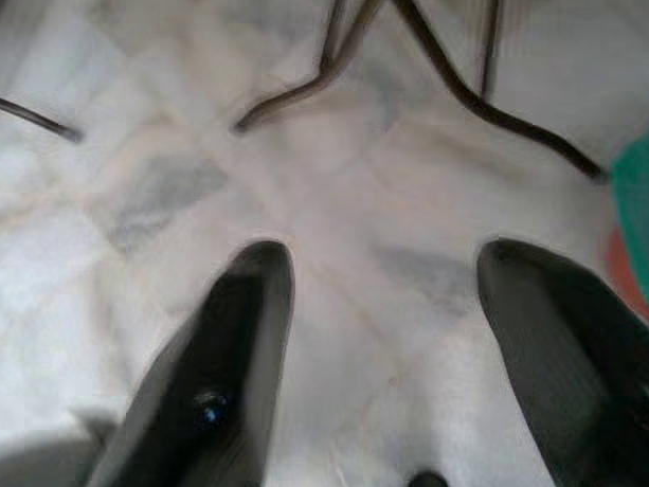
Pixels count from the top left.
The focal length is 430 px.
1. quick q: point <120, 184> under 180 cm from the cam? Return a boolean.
True
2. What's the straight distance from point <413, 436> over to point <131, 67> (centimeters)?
90.3
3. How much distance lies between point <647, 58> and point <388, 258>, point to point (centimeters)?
66.8
